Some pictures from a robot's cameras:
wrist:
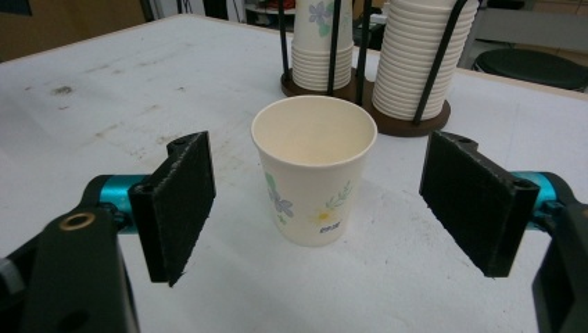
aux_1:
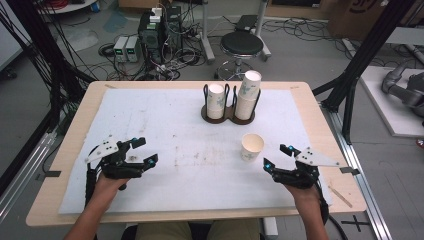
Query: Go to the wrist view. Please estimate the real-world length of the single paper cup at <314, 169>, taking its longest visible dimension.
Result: 9.1 cm
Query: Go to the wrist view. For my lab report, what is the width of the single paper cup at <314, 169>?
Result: 5.9 cm
